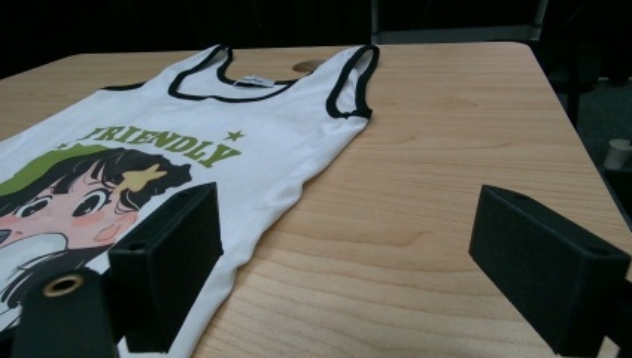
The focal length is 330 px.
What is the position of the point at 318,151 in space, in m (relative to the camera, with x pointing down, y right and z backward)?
(-0.020, 0.002, -0.234)

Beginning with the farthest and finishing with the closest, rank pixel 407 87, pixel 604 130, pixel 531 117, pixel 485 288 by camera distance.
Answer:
pixel 604 130 → pixel 407 87 → pixel 531 117 → pixel 485 288

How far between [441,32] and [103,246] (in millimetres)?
1857

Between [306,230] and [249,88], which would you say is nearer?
[306,230]

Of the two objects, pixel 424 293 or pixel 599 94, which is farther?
pixel 599 94

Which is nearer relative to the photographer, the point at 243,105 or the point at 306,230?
the point at 306,230

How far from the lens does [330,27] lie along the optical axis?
6.087ft

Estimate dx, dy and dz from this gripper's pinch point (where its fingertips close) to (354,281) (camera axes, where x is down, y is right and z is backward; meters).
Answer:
(0.041, 0.009, -0.038)

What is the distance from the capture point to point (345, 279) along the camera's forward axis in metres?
0.151

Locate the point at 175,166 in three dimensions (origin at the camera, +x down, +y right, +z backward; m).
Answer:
(-0.009, -0.107, -0.246)

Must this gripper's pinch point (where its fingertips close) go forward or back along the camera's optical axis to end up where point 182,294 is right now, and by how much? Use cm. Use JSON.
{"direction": "back", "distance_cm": 3.7}

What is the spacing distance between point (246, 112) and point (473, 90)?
213 millimetres

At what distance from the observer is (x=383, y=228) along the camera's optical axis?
174mm

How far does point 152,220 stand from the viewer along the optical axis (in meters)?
0.076

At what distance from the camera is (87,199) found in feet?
0.735

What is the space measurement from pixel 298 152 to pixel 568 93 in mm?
1021

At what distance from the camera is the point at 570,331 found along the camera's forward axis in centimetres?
6.6

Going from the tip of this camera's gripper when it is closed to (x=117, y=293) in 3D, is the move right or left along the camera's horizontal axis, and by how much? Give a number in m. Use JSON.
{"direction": "left", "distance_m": 0.049}

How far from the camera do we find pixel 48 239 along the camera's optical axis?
0.645 feet

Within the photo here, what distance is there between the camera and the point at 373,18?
1693 millimetres

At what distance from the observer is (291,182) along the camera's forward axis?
207 millimetres

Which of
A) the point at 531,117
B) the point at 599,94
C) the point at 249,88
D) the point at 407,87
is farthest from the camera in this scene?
the point at 599,94

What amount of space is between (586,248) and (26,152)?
0.393 m

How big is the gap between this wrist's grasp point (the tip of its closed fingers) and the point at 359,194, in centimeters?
8.8

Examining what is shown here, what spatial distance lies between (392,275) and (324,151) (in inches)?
4.26

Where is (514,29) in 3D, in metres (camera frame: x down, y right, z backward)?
(-0.717, 0.957, -1.542)

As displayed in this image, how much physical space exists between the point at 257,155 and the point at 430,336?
0.552 ft
